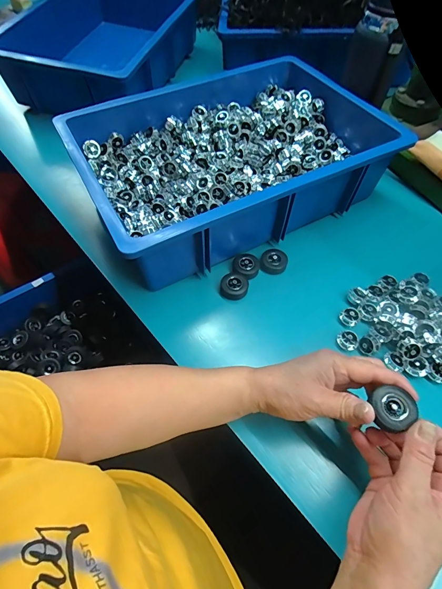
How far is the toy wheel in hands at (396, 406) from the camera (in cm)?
27.6
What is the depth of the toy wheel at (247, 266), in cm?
45.9
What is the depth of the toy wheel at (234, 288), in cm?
43.9
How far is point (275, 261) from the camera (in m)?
0.458
